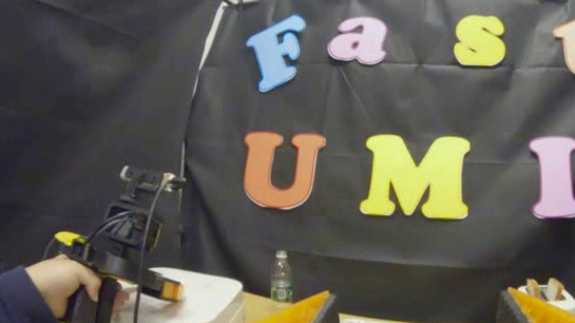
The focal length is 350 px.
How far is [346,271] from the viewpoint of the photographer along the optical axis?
3.541 ft

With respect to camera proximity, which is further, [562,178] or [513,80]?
[513,80]

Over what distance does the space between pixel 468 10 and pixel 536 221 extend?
1014 mm

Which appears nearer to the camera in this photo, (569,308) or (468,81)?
(569,308)

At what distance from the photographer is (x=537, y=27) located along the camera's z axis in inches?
39.03

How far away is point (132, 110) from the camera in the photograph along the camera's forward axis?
54.92 inches

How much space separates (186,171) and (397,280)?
97.4 cm

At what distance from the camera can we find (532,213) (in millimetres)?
819

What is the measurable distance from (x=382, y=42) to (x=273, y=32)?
0.52 m

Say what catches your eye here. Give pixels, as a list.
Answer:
- rice cooker (185, 316)
- water bottle (280, 276)
- toaster (551, 295)

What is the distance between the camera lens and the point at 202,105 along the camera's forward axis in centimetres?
147.7

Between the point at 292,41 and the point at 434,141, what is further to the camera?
the point at 292,41

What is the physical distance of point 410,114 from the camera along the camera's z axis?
3.697 ft

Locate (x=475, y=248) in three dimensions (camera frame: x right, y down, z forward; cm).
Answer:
(56.0, 31.4, 89.2)

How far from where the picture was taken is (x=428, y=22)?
1194mm

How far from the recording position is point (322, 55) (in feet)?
4.43

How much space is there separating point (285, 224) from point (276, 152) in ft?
0.99

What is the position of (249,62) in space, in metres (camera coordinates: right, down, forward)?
(-0.196, -0.488, 1.467)
